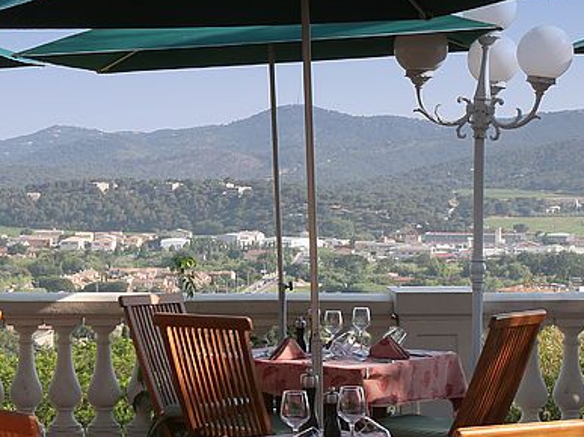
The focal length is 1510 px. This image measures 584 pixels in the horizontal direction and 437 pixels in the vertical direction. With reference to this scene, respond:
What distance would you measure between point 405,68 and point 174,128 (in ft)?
83.2

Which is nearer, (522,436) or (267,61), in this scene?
(522,436)

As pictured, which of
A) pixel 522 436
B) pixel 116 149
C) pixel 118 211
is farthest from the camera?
pixel 116 149

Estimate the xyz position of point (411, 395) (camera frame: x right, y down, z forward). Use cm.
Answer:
(56, 83, 713)

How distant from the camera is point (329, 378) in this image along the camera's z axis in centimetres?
693

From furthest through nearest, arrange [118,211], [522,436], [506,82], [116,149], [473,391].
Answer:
1. [116,149]
2. [118,211]
3. [506,82]
4. [473,391]
5. [522,436]

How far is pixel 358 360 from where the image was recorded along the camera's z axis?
7204 mm

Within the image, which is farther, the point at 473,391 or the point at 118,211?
the point at 118,211

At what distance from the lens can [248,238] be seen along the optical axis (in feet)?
69.2

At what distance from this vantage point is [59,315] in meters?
8.25

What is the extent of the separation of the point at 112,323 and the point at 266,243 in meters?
15.8

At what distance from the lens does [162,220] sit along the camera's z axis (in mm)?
24393

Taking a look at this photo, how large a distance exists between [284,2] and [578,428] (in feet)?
9.05

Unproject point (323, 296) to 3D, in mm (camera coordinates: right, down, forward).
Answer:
(182, 450, 8767)

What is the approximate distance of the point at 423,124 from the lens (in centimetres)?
2800

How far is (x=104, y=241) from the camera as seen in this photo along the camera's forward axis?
22780 mm

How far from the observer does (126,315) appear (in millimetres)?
7673

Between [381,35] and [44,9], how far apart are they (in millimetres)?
2330

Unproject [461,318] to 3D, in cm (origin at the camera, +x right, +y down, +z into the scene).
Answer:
(93, 56, 842)

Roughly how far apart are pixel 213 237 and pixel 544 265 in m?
4.96

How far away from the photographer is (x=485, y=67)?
29.6 ft

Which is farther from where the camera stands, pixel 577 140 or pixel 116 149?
pixel 116 149

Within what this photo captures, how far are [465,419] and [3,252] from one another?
1693 centimetres
